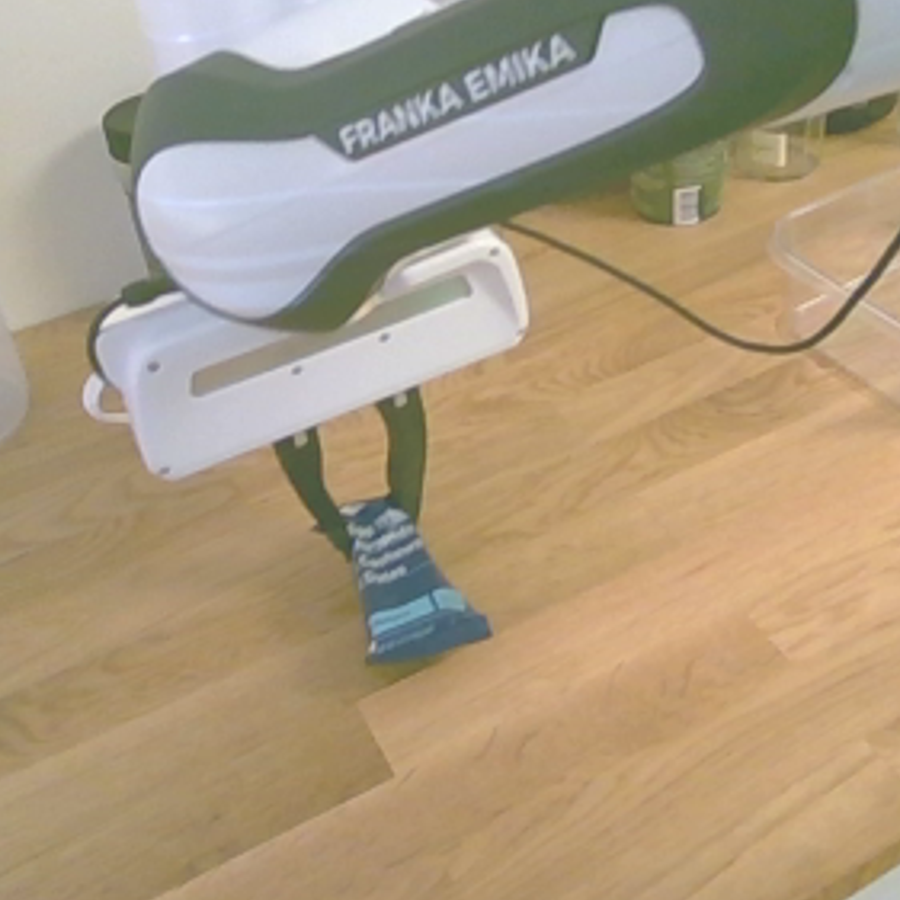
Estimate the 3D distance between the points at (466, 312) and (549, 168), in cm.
27.1
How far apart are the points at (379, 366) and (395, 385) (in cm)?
1.5
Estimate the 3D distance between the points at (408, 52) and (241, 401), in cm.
27.1
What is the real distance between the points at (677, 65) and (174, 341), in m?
0.307
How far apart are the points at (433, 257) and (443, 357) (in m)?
0.061
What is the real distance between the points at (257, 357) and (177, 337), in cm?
4.0
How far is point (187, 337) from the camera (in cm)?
55.6
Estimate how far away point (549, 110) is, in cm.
34.6
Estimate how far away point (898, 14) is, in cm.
31.7
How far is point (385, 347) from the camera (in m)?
0.608
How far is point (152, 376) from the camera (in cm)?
55.5
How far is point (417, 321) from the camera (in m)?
0.610
